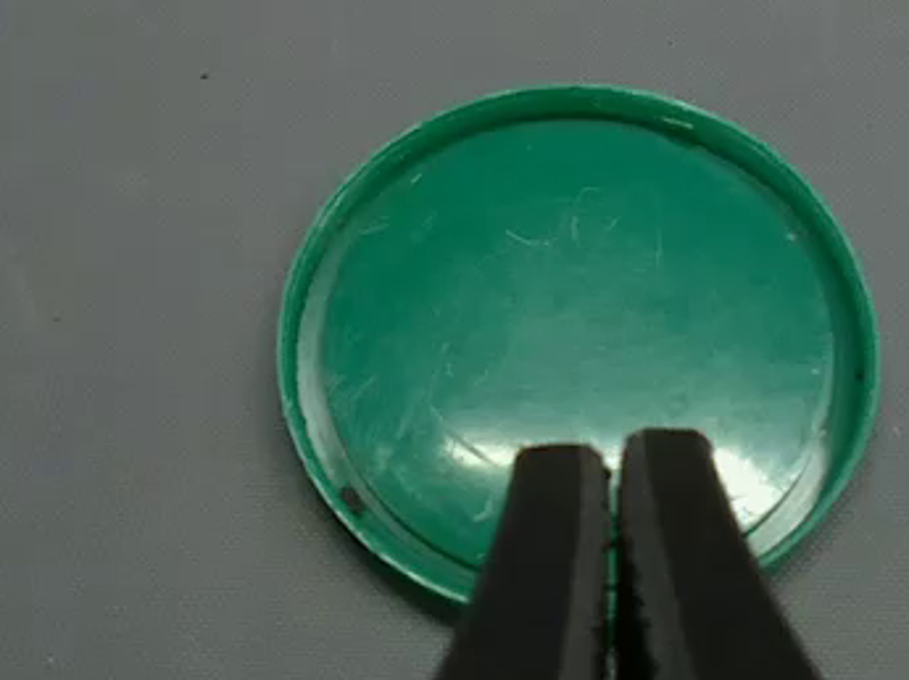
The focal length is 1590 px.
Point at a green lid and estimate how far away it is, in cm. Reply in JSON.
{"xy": [565, 264], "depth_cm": 24.7}
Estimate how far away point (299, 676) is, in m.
0.214
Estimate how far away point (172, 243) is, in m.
0.253
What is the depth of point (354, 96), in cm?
26.9
